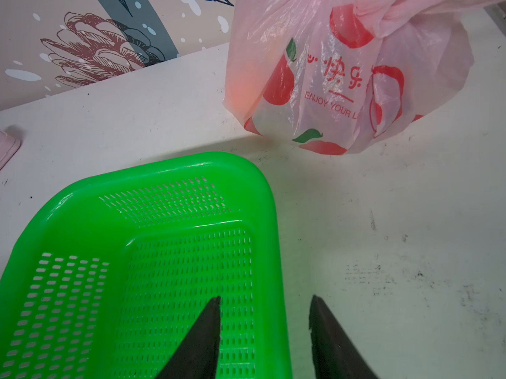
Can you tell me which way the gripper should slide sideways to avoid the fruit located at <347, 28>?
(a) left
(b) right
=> (a) left
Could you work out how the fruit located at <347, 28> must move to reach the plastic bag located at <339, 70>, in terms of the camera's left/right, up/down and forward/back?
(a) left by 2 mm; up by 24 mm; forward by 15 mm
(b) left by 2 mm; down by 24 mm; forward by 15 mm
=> (b) left by 2 mm; down by 24 mm; forward by 15 mm
